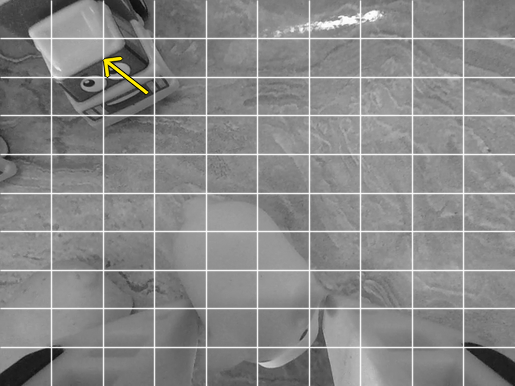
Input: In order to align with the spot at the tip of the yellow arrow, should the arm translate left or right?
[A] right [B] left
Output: B
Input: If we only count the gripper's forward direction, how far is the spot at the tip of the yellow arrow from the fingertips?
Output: 1.4 cm
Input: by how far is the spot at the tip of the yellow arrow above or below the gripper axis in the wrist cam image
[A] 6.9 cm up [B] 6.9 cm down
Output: A
